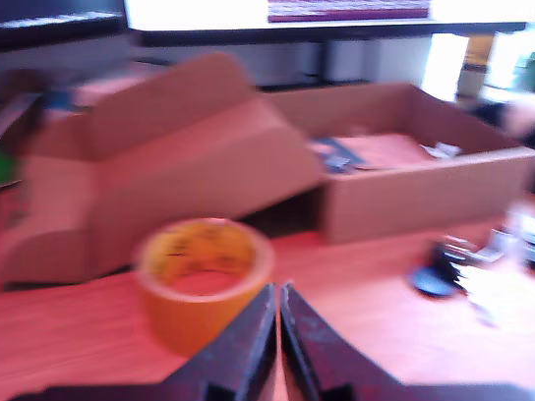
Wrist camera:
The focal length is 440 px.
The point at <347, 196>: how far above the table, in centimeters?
5.1 centimetres

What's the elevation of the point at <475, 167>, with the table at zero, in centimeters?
6.2 centimetres

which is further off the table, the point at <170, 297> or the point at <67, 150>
The point at <170, 297>

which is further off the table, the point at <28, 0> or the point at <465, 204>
The point at <28, 0>

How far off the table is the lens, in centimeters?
24.2 centimetres

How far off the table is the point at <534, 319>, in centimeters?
0.0 centimetres

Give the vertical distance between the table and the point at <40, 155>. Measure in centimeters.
1.6 centimetres

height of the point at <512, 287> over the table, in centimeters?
0.0 centimetres

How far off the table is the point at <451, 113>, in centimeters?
5.2 centimetres

